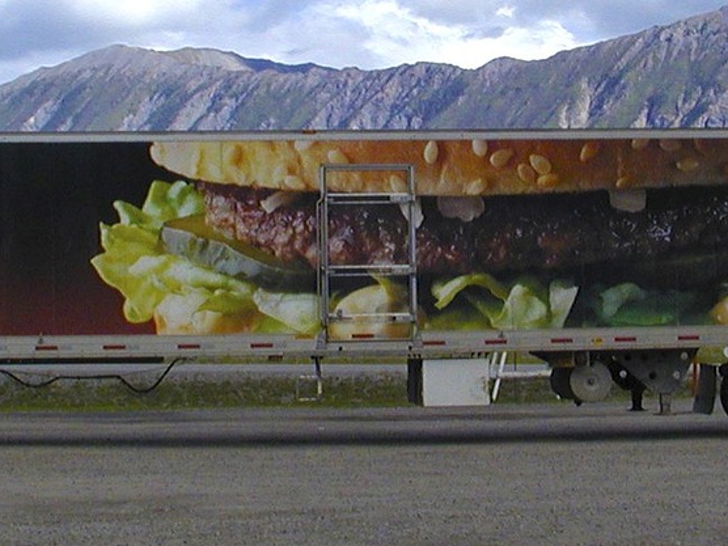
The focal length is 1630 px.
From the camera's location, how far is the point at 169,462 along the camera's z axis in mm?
18620

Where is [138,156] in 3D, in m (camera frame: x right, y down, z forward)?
(-2.72, -1.42, 19.93)

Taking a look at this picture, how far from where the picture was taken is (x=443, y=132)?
19751 mm

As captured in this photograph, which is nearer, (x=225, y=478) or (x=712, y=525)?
(x=712, y=525)

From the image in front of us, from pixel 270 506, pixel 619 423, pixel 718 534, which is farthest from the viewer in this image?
pixel 619 423

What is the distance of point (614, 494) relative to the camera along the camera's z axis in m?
14.4

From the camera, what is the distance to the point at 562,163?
1965 cm

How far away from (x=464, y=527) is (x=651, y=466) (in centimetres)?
473

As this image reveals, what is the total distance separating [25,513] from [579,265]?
8115 mm

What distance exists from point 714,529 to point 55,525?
203 inches

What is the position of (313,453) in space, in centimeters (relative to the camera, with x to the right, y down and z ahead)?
(-59, 213, 1951)

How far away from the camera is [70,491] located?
619 inches

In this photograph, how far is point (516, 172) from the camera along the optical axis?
1966 centimetres

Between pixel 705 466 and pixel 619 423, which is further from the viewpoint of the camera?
pixel 619 423

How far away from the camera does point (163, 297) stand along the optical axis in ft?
65.2

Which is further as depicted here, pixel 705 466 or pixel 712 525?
pixel 705 466

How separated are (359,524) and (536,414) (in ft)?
45.0

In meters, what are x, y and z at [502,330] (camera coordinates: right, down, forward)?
(1.68, 0.70, 19.75)

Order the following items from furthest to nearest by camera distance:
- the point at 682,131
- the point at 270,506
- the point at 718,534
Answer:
the point at 682,131 > the point at 270,506 > the point at 718,534

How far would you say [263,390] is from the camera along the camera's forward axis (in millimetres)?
30672

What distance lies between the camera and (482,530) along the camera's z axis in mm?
12291

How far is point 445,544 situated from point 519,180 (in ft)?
28.3

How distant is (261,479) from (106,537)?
4.14 metres
